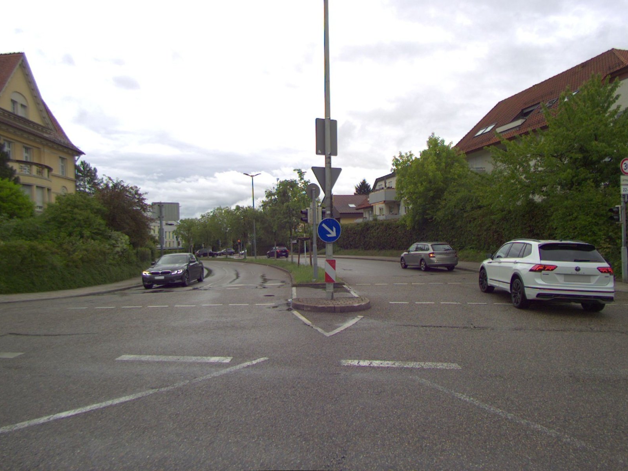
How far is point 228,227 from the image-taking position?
48.2 m

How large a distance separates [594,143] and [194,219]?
55686 millimetres

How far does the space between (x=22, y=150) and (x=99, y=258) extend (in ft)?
58.4

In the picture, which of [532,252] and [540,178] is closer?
[532,252]

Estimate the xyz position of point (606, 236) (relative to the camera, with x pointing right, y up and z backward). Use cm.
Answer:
(1239, -6, -1707)

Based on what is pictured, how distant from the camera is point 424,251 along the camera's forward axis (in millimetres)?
19931

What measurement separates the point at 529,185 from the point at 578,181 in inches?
164

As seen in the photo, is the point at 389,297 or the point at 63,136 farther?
the point at 63,136

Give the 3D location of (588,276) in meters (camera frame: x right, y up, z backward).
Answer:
(5.88, -0.84, -8.60)

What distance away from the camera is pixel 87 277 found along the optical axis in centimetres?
1678

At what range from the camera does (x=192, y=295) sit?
10.9 m

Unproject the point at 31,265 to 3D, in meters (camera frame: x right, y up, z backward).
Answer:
(-10.51, -1.09, -13.89)

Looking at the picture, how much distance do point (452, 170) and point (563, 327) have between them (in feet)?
78.6

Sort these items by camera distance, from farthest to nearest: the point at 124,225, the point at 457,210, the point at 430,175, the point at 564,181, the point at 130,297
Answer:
the point at 430,175
the point at 457,210
the point at 124,225
the point at 564,181
the point at 130,297

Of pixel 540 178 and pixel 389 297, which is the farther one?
pixel 540 178

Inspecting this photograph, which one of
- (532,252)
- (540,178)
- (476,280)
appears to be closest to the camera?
(532,252)

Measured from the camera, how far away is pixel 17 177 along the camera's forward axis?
22.7 meters

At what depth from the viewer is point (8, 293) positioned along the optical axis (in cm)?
1194

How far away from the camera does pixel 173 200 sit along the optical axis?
4539cm

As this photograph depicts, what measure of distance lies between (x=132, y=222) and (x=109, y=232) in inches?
59.7

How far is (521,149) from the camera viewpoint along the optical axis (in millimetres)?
18312

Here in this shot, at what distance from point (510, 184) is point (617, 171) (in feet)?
18.0

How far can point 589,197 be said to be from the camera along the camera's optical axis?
16.3 meters
